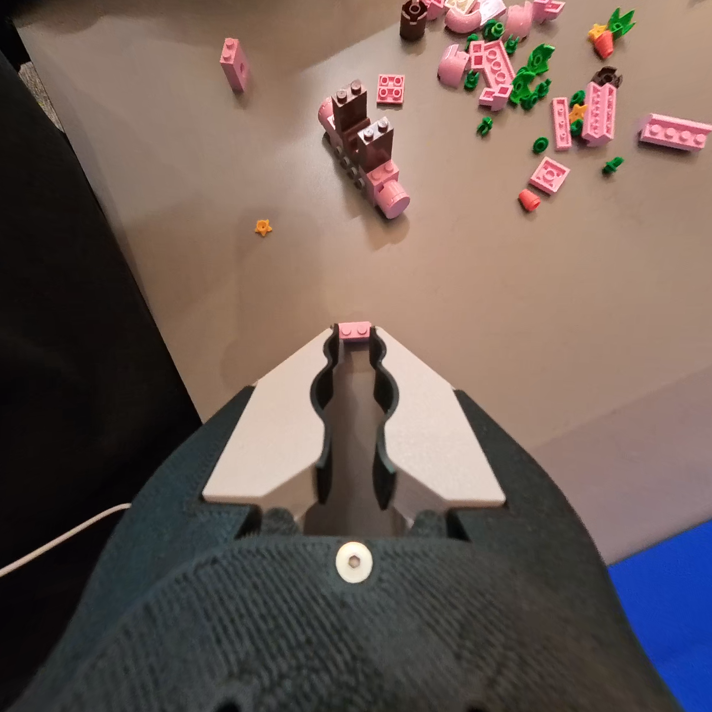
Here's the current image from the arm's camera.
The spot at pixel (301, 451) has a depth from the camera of 3 inches.
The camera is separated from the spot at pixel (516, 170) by 7 inches.
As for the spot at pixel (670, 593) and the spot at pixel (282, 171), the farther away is the spot at pixel (282, 171).
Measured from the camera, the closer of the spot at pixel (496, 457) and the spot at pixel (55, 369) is the spot at pixel (496, 457).
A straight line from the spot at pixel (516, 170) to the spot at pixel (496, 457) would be 7 inches long.
